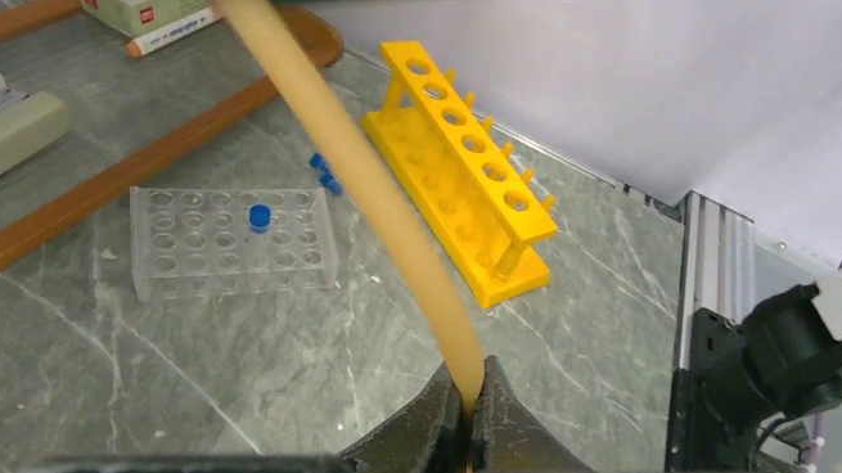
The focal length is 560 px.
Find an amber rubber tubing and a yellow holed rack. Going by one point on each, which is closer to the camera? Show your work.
Amber rubber tubing: pixel (334, 133), depth ≈ 9.1 cm
Yellow holed rack: pixel (494, 257), depth ≈ 48.9 cm
Comparison: 9.1 < 48.9
Closer to the camera: amber rubber tubing
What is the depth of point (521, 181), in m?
0.448
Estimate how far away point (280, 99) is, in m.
0.528
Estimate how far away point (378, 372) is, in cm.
41.3
